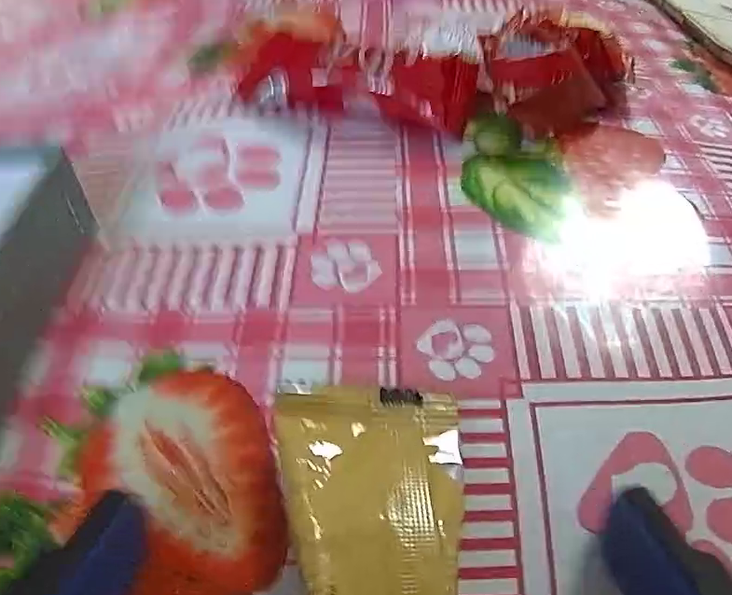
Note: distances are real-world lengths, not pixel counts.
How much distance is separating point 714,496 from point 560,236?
8.9 centimetres

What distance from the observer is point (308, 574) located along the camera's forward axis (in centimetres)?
9.2

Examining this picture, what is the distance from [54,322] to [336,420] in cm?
9.6

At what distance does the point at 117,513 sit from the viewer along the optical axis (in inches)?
3.64

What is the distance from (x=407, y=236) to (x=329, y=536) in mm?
96

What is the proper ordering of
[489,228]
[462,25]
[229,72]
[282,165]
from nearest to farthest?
[489,228] < [282,165] < [229,72] < [462,25]

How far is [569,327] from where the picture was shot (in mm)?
144

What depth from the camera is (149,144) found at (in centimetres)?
21.0

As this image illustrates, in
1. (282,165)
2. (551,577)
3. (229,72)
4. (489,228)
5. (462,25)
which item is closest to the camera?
(551,577)

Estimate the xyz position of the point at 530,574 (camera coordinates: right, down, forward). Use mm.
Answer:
(33, 56, 103)

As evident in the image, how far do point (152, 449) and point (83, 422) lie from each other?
22 millimetres

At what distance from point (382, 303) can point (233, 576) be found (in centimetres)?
7.9

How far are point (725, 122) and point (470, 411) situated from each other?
0.200 m

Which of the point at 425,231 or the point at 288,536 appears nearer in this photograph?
the point at 288,536

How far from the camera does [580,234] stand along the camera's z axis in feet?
0.549

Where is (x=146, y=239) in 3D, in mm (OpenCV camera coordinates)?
(-69, -19, 172)

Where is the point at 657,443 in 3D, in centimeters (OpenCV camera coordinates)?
(7.0, 3.4, 12.1)

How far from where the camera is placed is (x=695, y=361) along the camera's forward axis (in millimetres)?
135

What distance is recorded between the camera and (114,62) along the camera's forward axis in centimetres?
27.2

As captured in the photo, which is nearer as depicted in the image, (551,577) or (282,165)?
(551,577)

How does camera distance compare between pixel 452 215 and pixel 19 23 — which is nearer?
pixel 452 215

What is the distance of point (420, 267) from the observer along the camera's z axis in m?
0.160

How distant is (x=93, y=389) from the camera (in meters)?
0.135
